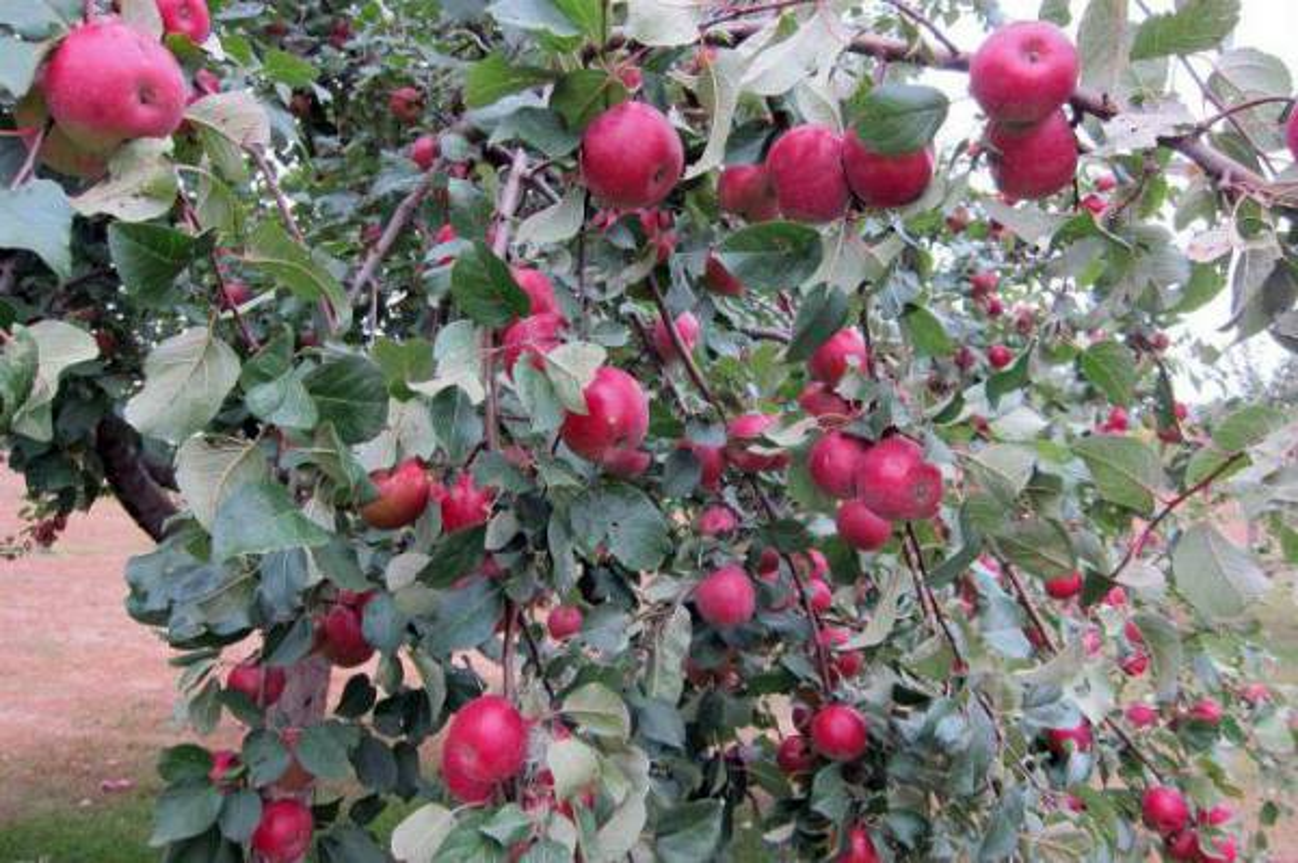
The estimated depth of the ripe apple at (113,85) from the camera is 81 cm.
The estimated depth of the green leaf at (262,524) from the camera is 83 cm.
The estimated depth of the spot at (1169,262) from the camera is 100 cm.
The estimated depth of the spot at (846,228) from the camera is 93 cm.
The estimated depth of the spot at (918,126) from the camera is 84 cm.
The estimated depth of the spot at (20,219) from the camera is 76 cm.
